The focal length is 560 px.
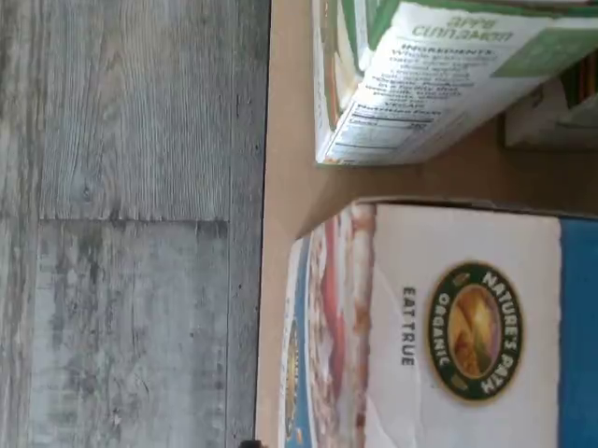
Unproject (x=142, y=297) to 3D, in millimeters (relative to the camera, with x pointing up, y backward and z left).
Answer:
(-44, -398, 116)

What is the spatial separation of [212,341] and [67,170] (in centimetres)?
15.9

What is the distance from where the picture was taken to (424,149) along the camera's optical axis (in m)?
0.289

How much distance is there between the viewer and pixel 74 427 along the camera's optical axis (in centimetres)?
38.9

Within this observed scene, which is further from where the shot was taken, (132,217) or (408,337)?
(132,217)

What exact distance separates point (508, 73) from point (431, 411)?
0.353 ft

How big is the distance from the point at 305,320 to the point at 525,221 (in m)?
0.107

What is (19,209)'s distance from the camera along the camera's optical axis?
1.311 ft

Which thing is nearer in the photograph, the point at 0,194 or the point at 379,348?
the point at 379,348

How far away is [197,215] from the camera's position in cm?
40.5

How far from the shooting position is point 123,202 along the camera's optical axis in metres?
0.403

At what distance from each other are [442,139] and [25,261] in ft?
0.978

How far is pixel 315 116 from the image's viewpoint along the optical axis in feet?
1.046

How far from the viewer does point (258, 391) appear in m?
0.323

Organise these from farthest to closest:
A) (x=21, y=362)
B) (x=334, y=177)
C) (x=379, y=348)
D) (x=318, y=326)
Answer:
(x=21, y=362) → (x=334, y=177) → (x=318, y=326) → (x=379, y=348)

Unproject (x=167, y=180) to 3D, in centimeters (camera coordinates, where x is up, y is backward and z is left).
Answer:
(3.9, -40.6, 10.0)

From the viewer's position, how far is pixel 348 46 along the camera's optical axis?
19.2 centimetres

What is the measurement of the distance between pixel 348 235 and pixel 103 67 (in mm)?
343

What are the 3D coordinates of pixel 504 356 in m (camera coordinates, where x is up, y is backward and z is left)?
(-0.026, -0.121, -0.042)

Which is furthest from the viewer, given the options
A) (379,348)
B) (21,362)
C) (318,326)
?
(21,362)

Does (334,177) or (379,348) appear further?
(334,177)

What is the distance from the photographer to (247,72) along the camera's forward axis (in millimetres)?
415

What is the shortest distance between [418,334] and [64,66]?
0.379 meters
